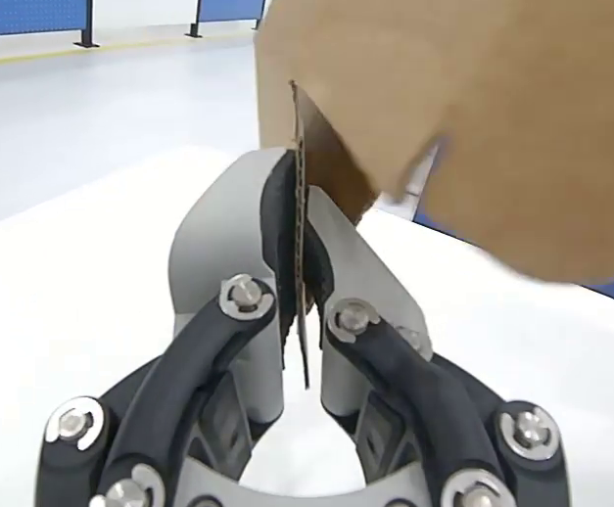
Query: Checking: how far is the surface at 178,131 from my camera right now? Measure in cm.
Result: approximately 244.5 centimetres
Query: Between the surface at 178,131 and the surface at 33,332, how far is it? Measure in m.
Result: approximately 2.295 metres
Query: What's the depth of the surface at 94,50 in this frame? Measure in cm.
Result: approximately 332.0 centimetres
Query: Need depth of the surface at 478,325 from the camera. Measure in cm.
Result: approximately 43.4 centimetres
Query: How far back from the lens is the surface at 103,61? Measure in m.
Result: approximately 3.166 metres
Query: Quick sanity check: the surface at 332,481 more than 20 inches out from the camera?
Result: no
